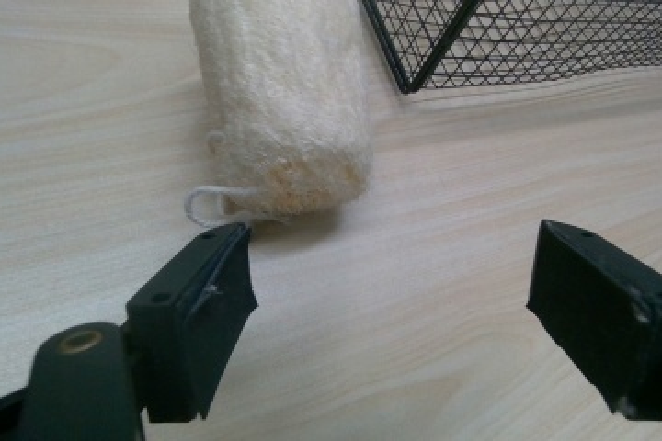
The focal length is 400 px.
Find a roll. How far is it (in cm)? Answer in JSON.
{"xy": [280, 101], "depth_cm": 12.2}
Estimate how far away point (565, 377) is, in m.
0.18
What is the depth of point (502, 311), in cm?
18.8
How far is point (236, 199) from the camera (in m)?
0.14
